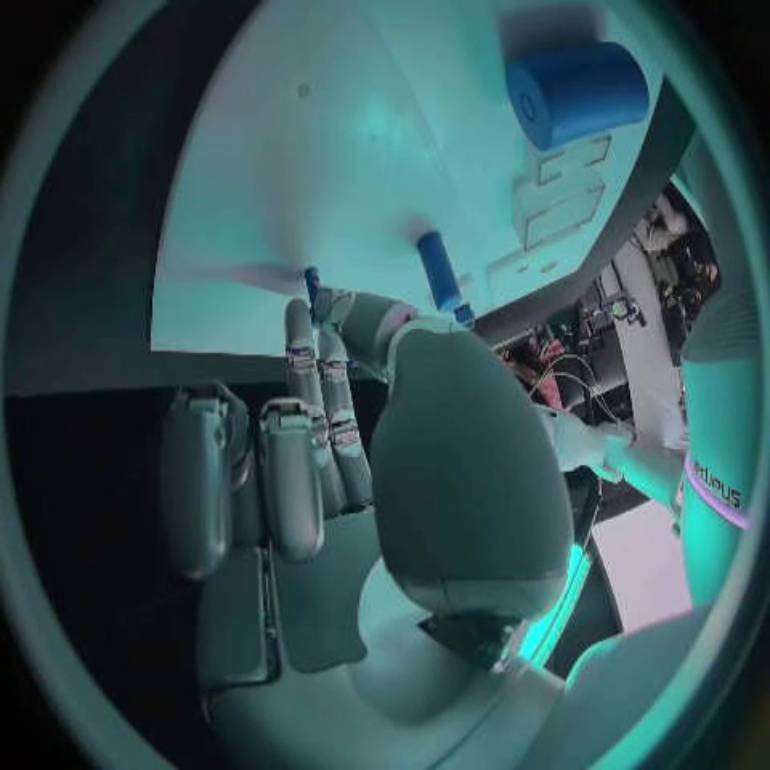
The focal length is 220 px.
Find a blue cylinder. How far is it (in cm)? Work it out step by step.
Position in the image: (445, 289)
Edge pixels: (426, 235), (451, 309)
Apparent size = √((451 - 426)² + (309 - 235)²) = 78 px
Physical size ≈ 4.3 cm
Distance = focal length · physical size / apparent size = 220 · 4.3 / 78 = 12.1 cm
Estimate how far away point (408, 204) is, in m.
0.104
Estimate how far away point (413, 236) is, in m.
0.130
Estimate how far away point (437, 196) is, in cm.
10.3
